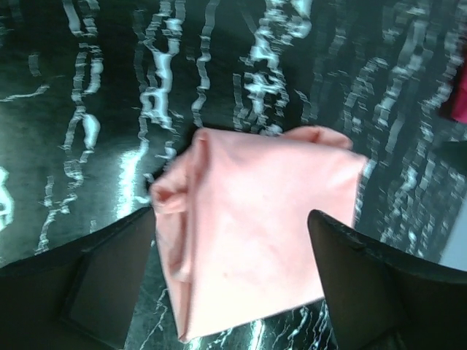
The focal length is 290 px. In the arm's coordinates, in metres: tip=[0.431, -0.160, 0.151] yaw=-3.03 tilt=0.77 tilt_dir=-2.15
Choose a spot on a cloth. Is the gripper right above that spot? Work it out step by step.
Cloth: pixel (234, 200)
Spot straight below the gripper: (154, 160)
Gap right in the image: about 0.061 m
Gap up in the image: about -0.038 m
Image right, in the arm's axes = (cos(yaw), sin(yaw)) = (cos(-3.03), sin(-3.03)) = (-0.994, -0.111)
Image up, in the arm's axes = (-sin(yaw), cos(yaw)) = (0.111, -0.994)
Move = gap right * image right + gap up * image up = 0.061 * (-0.994, -0.111) + (-0.038) * (0.111, -0.994) = (-0.065, 0.031) m
New position = tip + move = (0.431, -0.160) + (-0.065, 0.031) = (0.366, -0.129) m
Distance to move = sqrt((-0.065)^2 + 0.031^2) = 0.072 m
Lined up (within 0.02 m)? 0.072 >= 0.02, so no
